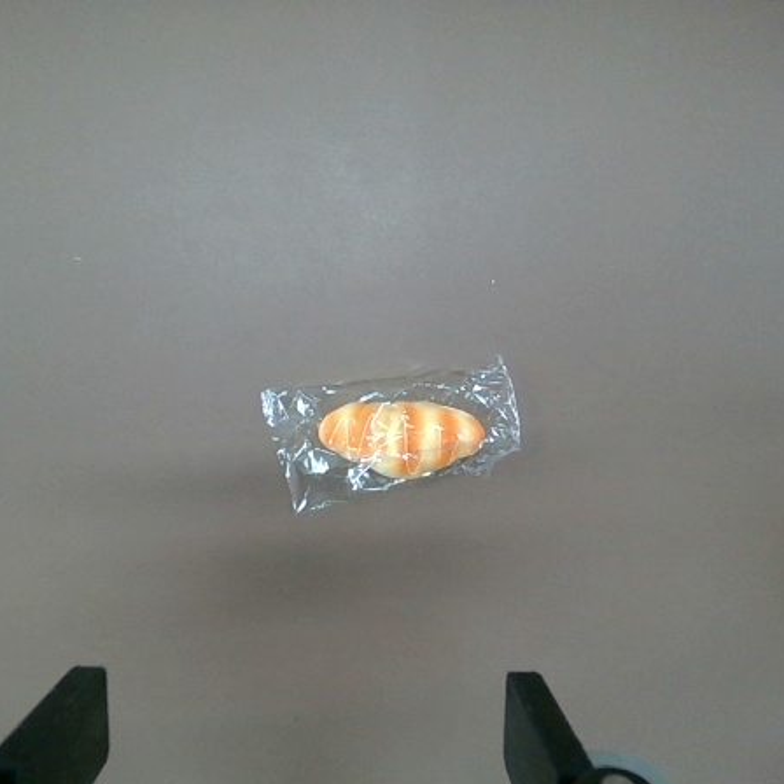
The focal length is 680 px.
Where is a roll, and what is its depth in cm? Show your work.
Position in the image: (398, 436)
Opposite edges: (321, 441), (483, 441)
Size in pixels = 483 - 321 = 162 px
Actual size ≈ 13.6 cm
Depth = focal length · actual size / size in pixels = 680 · 13.6 / 162 = 57.1 cm
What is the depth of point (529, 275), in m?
0.553
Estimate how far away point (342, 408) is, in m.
0.564
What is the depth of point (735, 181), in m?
0.543
